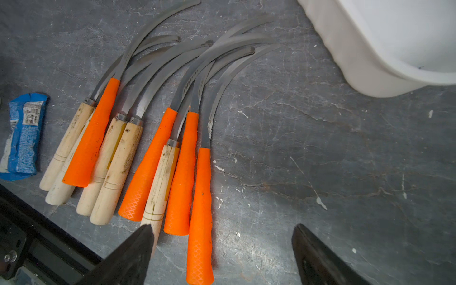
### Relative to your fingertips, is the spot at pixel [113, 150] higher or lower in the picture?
higher

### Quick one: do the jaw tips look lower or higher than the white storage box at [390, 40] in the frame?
lower

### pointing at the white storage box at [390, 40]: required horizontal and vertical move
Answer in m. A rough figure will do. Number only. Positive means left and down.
-0.20, -0.10

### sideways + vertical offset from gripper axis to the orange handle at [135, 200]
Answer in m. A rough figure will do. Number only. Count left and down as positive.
0.11, 0.07

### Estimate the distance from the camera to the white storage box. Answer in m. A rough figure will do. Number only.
0.19

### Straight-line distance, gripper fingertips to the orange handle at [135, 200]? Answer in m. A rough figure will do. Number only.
0.16

